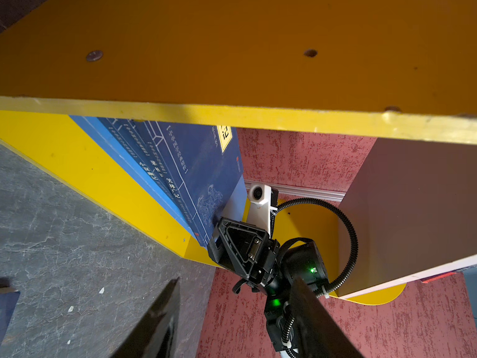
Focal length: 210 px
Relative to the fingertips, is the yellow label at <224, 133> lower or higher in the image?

In the image, the yellow label at <224, 133> appears higher than the fingertips.

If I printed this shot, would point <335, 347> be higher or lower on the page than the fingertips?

Point <335, 347> is lower in the shot.

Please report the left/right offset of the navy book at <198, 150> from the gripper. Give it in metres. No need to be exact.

Looks like 0.04 m left.

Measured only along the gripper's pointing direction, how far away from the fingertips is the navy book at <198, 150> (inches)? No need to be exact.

About 6 in.

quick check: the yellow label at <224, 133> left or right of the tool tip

Left.

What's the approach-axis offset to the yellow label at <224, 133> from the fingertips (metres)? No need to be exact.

0.20 m along the approach axis.

